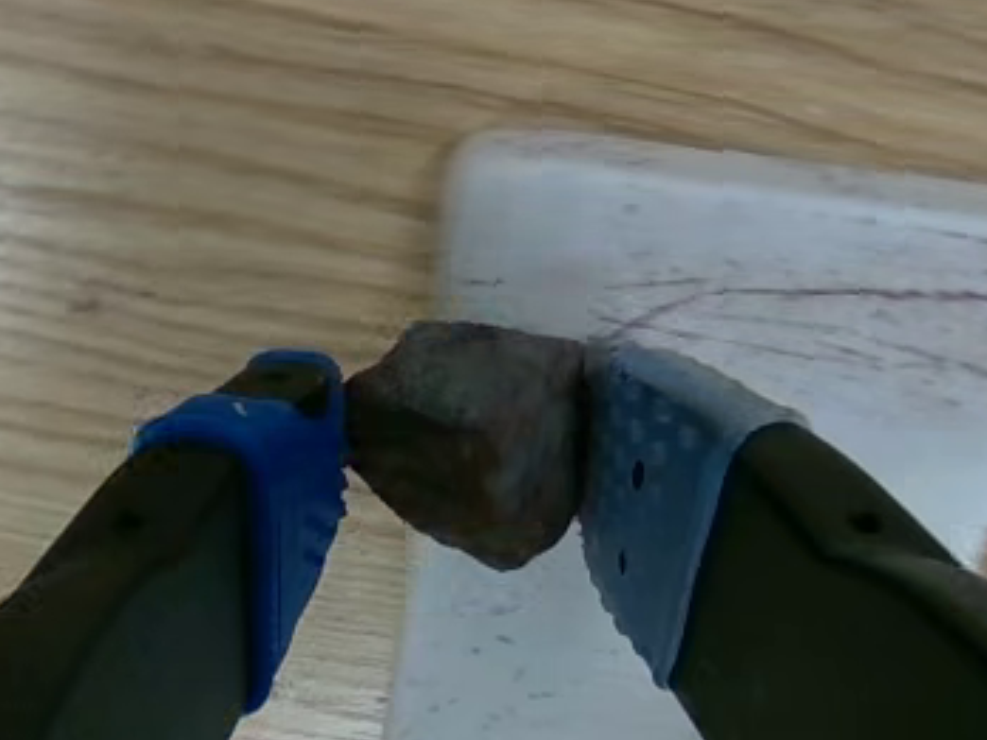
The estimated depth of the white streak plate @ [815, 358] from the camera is 11 centimetres.
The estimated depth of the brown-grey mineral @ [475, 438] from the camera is 12 centimetres.
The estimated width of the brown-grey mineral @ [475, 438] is 3 centimetres.
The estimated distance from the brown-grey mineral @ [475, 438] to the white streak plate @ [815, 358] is 4 centimetres.
